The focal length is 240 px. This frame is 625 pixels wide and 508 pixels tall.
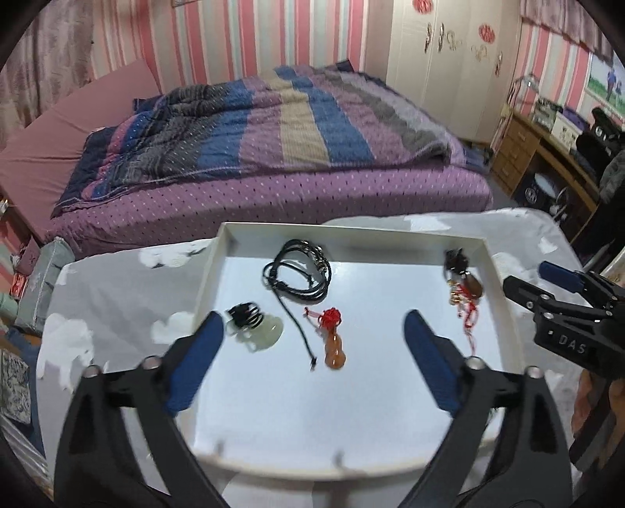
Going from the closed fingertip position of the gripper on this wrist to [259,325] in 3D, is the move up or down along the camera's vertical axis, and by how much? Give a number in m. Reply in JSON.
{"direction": "down", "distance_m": 0.035}

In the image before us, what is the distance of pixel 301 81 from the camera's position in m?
1.503

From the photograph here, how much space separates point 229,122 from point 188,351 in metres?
1.205

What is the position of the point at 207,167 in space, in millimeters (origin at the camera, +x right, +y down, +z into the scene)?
(-381, -300, 787)

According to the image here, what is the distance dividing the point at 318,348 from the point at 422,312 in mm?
118

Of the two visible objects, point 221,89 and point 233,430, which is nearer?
point 233,430

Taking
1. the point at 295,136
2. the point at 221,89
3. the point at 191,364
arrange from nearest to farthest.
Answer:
the point at 191,364 → the point at 295,136 → the point at 221,89

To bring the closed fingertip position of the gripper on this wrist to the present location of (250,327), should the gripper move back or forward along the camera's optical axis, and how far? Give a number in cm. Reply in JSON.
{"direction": "forward", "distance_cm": 8.2}

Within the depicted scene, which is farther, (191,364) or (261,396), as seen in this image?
(261,396)

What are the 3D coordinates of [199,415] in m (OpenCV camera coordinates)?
(-0.102, 0.151, 0.163)

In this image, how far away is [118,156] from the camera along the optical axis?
894 mm

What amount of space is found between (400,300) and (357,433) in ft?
0.475

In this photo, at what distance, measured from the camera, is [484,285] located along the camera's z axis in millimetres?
256

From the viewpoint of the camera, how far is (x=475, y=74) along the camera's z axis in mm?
1504

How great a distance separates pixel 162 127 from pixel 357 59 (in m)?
2.070

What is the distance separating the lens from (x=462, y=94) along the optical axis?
171.5 cm

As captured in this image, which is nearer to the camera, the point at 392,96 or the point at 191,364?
the point at 191,364

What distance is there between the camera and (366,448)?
0.503ft

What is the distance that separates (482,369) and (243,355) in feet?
0.650

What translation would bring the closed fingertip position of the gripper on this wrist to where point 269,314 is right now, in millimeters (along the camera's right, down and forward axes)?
(-41, 27, 92)

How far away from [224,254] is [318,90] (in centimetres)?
151.9

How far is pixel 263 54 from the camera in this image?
178.8 centimetres

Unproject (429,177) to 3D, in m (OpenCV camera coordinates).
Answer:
(0.463, -0.281, 0.843)

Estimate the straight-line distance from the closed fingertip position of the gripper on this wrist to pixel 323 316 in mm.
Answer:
96

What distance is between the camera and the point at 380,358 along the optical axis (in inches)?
8.15

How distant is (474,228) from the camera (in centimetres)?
31.3

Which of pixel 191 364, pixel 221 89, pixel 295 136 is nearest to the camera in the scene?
pixel 191 364
